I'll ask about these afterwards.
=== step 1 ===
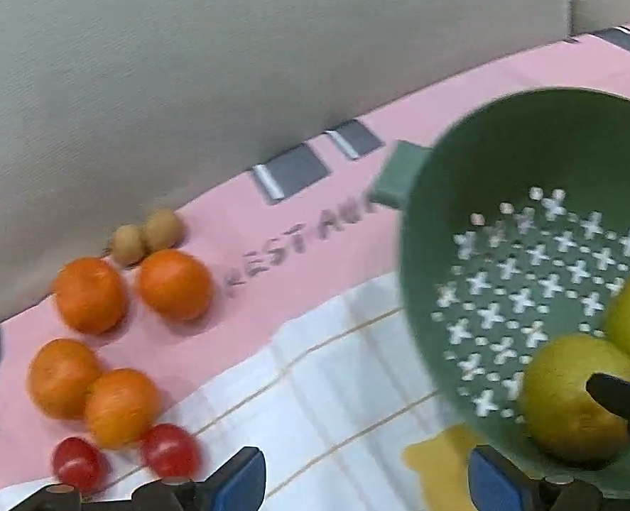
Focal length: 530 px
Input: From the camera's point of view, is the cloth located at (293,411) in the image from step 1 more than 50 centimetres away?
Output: No.
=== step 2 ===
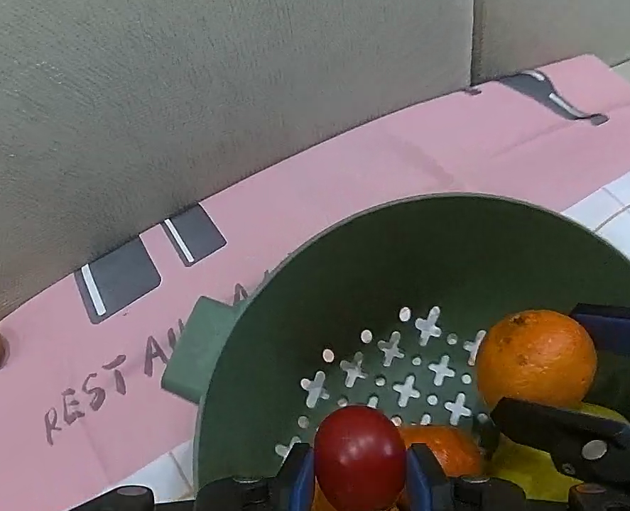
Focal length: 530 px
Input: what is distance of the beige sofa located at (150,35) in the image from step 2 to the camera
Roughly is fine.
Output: 24 centimetres.
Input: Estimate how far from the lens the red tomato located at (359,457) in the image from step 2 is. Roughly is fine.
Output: 13 centimetres.
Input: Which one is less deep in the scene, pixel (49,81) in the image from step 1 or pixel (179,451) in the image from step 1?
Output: Pixel (179,451) in the image from step 1.
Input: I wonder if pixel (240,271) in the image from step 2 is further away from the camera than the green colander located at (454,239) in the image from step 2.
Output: Yes.
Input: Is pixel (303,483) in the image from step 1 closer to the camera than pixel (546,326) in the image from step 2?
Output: No.
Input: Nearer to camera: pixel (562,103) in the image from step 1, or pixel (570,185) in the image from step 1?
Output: Pixel (562,103) in the image from step 1.
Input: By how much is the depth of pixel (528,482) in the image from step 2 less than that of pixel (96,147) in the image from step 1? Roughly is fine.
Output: 14 centimetres.
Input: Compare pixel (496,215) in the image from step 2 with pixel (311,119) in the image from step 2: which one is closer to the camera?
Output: Pixel (496,215) in the image from step 2.
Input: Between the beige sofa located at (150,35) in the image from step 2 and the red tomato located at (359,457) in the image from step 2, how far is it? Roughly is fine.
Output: 22 centimetres.
